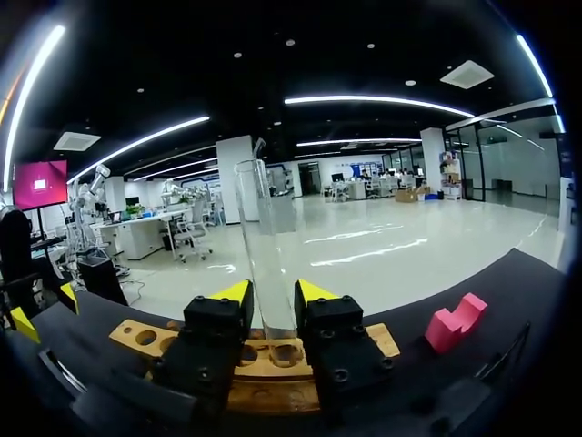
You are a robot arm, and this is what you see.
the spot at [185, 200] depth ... 4.23m
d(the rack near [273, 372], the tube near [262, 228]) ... 0.09m
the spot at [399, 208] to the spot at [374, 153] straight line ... 1.78m
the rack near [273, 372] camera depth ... 0.09m
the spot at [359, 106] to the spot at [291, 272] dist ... 3.84m
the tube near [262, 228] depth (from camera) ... 0.09m
